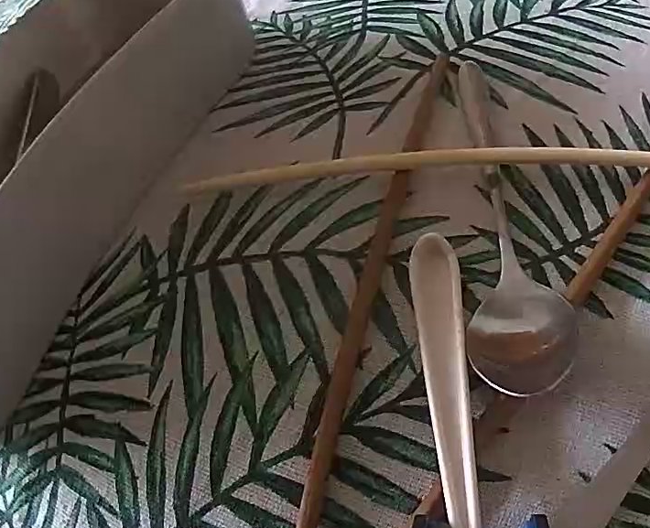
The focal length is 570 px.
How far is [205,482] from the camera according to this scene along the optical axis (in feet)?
0.47

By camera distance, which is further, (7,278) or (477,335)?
(7,278)

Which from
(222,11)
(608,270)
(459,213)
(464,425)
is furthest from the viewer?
(222,11)

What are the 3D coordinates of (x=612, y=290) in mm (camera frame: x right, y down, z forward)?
(80, 5, 144)

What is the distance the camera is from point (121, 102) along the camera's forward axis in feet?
0.60

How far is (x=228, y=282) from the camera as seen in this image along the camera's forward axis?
0.580 ft

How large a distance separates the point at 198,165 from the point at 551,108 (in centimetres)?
13.2

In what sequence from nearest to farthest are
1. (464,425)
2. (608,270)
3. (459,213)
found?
(464,425)
(608,270)
(459,213)

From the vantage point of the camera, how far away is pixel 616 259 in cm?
15.0

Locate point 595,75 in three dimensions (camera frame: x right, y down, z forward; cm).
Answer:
(10.0, -8.0, 19.8)

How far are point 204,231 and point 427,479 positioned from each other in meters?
0.11

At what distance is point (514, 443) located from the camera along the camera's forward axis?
0.13m

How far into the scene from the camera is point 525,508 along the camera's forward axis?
118 mm

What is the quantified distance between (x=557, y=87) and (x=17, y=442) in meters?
0.23

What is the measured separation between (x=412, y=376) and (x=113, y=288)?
110 mm

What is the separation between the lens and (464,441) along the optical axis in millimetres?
124

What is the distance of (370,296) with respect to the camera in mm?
161

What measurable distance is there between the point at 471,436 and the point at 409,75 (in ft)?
0.48

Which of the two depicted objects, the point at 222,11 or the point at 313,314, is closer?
the point at 313,314

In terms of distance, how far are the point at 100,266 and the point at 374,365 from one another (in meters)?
0.11

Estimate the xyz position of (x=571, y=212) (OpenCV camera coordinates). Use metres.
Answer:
(0.074, -0.018, 0.162)

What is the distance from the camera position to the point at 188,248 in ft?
0.62

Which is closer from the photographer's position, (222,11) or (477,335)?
(477,335)
